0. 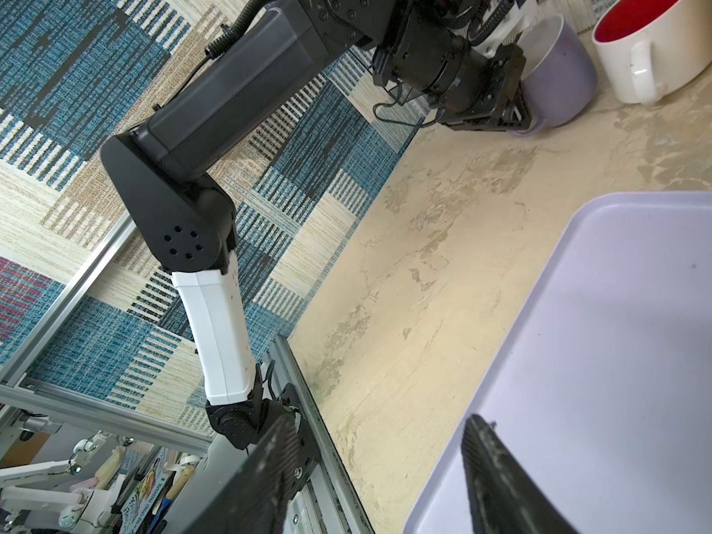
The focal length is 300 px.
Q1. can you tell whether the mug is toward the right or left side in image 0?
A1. right

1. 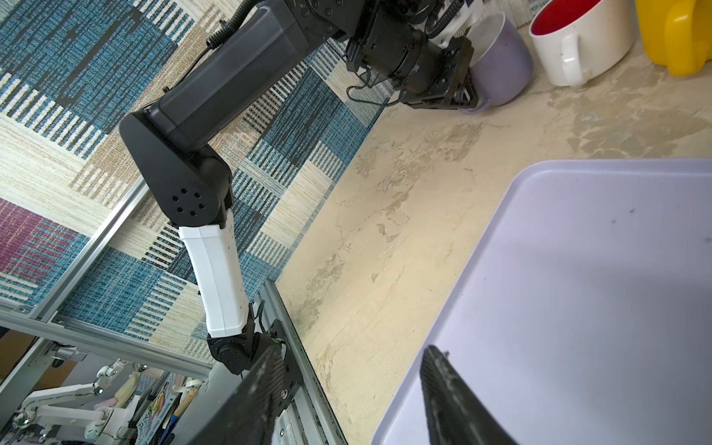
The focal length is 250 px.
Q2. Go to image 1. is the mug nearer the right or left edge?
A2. right

